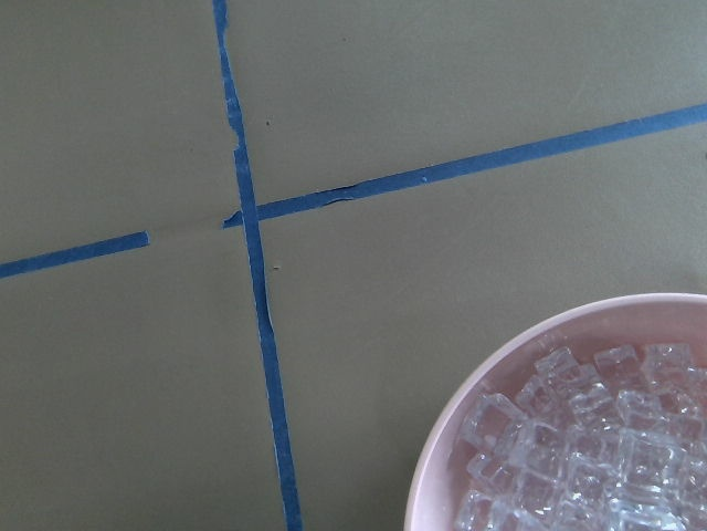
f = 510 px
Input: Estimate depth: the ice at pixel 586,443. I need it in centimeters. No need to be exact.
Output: It's about 24 centimeters away.
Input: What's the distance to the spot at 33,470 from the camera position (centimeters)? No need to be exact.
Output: Roughly 34 centimeters.
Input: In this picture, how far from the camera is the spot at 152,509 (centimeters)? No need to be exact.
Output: Close to 32 centimeters.
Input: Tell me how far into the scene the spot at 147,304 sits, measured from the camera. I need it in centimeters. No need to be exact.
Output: Maybe 34 centimeters.
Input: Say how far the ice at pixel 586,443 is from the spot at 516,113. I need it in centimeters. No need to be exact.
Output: It comes to 19 centimeters.
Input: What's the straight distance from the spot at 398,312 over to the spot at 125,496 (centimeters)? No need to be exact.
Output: Just about 21 centimeters.
